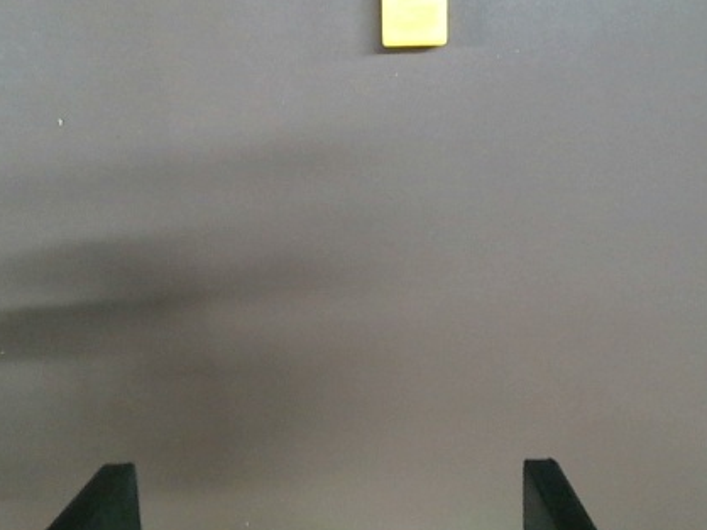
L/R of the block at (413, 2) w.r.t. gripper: right
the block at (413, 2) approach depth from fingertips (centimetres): 37.2
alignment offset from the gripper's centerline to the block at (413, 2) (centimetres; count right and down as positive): 4.5, -19.8
